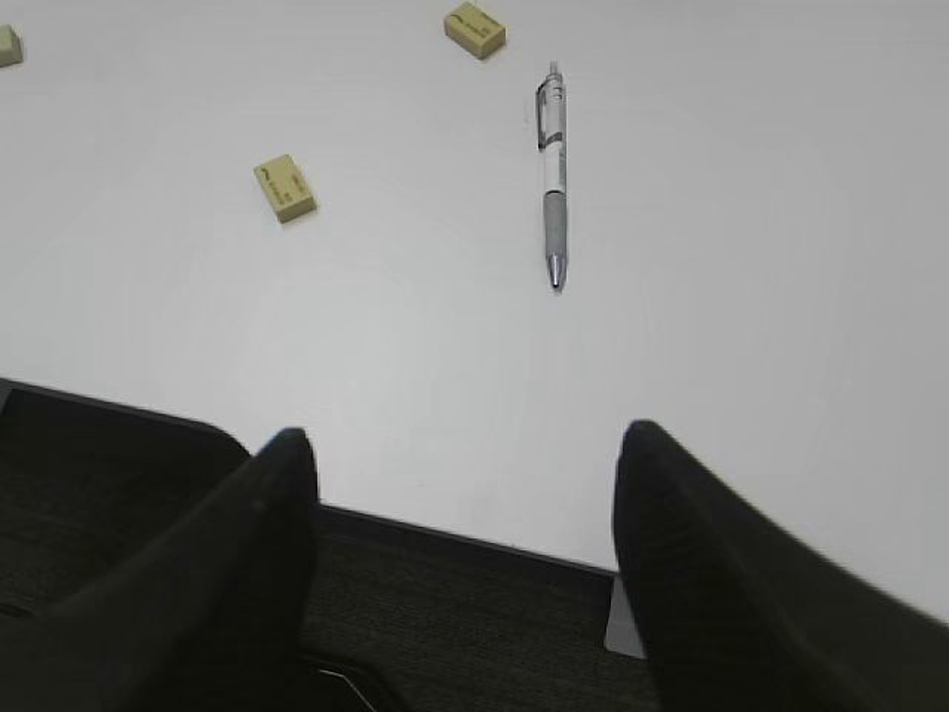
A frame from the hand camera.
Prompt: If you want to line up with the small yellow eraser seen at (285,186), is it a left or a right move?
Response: Left

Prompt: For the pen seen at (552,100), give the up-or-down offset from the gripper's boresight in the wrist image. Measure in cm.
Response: 2.0cm up

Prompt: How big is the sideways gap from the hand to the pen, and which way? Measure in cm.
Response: 5.2cm right

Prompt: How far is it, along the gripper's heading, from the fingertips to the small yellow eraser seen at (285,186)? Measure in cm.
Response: About 28.7cm

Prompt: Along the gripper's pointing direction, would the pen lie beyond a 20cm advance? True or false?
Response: True

